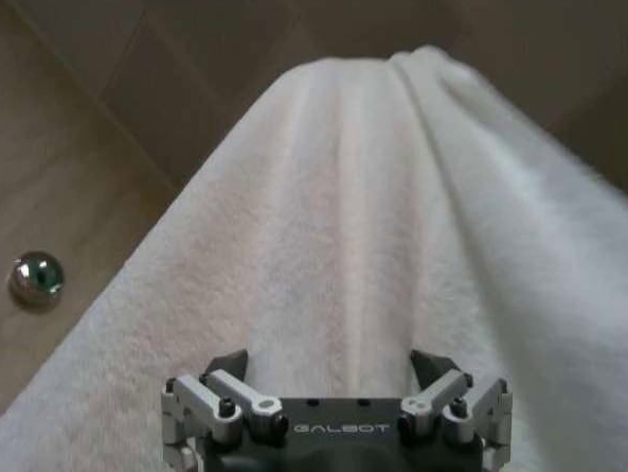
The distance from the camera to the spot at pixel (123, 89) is 101.3 cm.
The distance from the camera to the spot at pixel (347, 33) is 89.2 cm.
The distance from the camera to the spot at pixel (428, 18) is 86.4 cm.
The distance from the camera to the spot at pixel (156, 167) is 109.9 cm.
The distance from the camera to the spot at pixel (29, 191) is 77.9 cm.
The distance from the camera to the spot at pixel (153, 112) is 103.3 cm.
